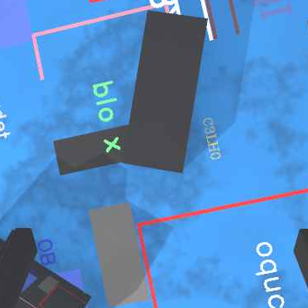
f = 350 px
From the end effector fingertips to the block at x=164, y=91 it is 139 millimeters.
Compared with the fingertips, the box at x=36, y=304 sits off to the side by 93 millimeters to the left.
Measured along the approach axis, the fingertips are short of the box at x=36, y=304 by 52 millimeters.
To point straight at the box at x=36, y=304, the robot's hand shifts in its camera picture down.
